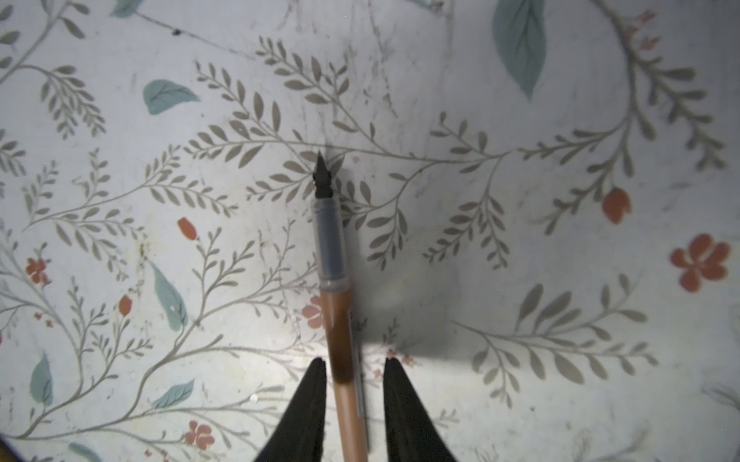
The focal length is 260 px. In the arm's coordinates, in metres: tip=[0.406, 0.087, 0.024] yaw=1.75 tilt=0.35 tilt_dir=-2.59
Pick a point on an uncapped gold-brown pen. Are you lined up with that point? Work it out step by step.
Uncapped gold-brown pen: at (336, 320)
Going straight down, the gripper lands at: (363, 357)
Gap right in the image ≈ -0.010 m
Gap up in the image ≈ 0.018 m
Image right, in the arm's axes = (cos(yaw), sin(yaw)) = (cos(1.75), sin(1.75)) = (-0.178, 0.984)
Image up, in the arm's axes = (-sin(yaw), cos(yaw)) = (-0.984, -0.178)
Move = gap right × image right + gap up × image up = -0.010 × (-0.178, 0.984) + 0.018 × (-0.984, -0.178) = (-0.016, -0.013) m
Goal = tip + move = (0.406, 0.087) + (-0.016, -0.013) = (0.390, 0.074) m
Length of the move = √((-0.016)² + (-0.013)²) = 0.021 m
Lined up (within 0.02 m)? 0.021 ≥ 0.02, so no
